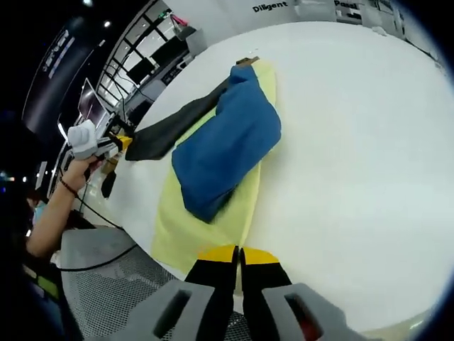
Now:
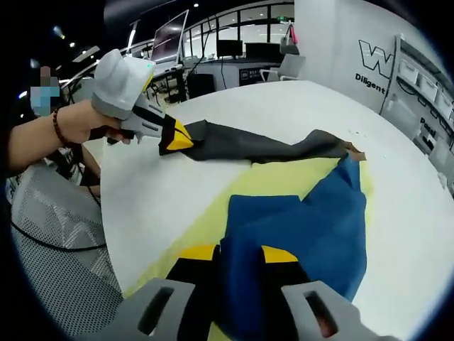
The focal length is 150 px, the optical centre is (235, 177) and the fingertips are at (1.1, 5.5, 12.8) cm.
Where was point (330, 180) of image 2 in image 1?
[228, 89]
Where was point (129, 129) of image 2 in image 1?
[101, 154]
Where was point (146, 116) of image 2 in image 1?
[105, 144]
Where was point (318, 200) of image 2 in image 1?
[224, 105]
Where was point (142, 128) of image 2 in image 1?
[106, 149]
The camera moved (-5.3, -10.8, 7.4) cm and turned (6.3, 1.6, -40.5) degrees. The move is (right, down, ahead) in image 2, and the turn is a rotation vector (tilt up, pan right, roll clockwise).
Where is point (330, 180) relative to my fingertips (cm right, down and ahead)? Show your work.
In image 1: (228, 89)
Lens distortion: too large to triangulate
Estimated depth ≈ 17.7 cm
Right of the camera ≈ 13.0 cm
Down from the camera ≈ 0.3 cm
Offset = (right, down, depth) - fingertips = (13.0, 0.3, 17.7) - (1.1, 5.5, 12.8) = (11.9, -5.2, 4.9) cm
Between the fingers? no
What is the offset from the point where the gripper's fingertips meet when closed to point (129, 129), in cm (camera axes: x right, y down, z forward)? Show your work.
In image 1: (101, 154)
Lens distortion: too large to triangulate
Estimated depth ≈ 15.3 cm
Right of the camera ≈ -14.0 cm
Down from the camera ≈ -6.3 cm
Offset = (right, down, depth) - fingertips = (-14.0, -6.3, 15.3) - (1.1, 5.5, 12.8) = (-15.1, -11.8, 2.5) cm
Between the fingers? no
